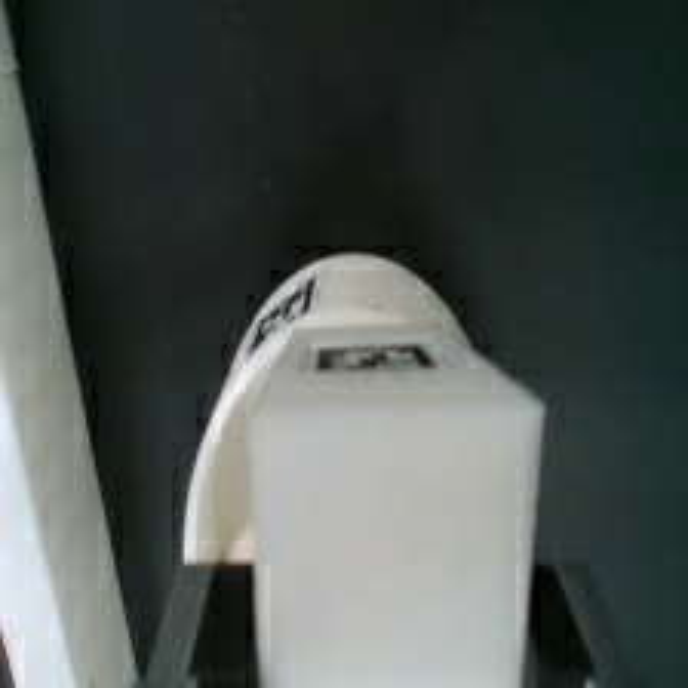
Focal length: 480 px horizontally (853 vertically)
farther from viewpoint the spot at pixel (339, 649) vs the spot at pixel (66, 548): spot at pixel (66, 548)
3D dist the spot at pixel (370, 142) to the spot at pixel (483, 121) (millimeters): 34
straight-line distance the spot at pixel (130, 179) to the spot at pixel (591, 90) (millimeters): 141
